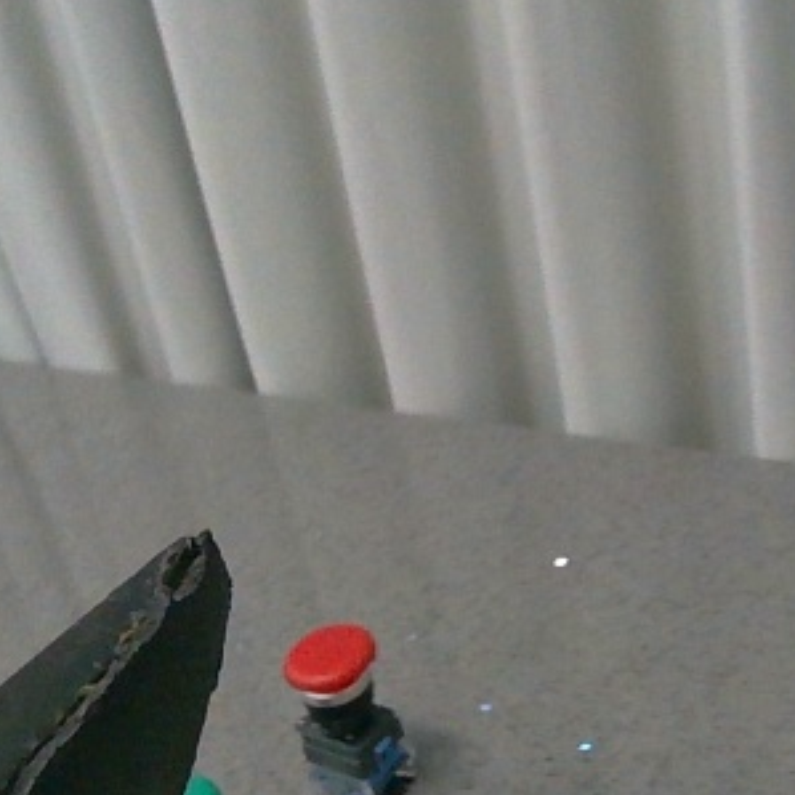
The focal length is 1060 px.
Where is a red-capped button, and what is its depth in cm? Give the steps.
Position in the image: (331, 658)
Opposite edges: (299, 688), (361, 626)
Apparent size = sqrt((361 - 299)^2 + (688 - 626)^2) = 88 px
Real size ≈ 3.6 cm
Depth = focal length * real size / apparent size = 1060 * 3.6 / 88 = 43.4 cm
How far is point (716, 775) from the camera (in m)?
0.44
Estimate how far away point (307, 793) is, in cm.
46.3
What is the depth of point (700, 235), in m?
0.70
